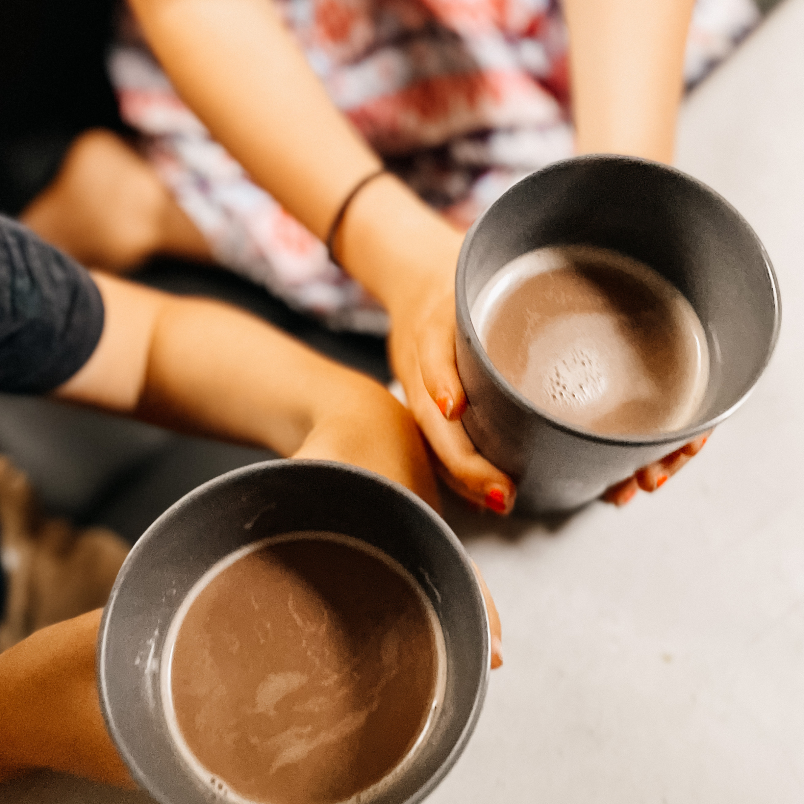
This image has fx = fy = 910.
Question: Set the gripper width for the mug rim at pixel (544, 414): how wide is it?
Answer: 79 mm.

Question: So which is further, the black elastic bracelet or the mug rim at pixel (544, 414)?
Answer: The black elastic bracelet.

